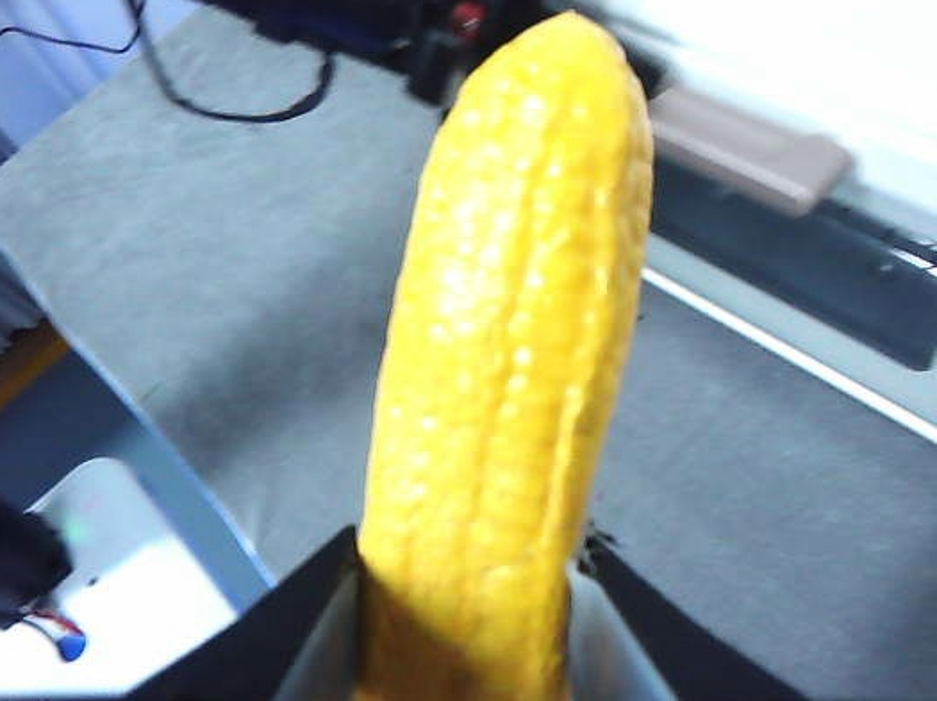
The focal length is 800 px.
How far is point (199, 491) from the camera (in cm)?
50.6
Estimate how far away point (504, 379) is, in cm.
10.2
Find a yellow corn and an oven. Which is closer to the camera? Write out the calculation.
Yellow corn: pixel (516, 323), depth ≈ 10.1 cm
Oven: pixel (880, 272), depth ≈ 32.5 cm
Compare the depths: 10.1 < 32.5
Closer: yellow corn
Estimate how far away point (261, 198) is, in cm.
61.0
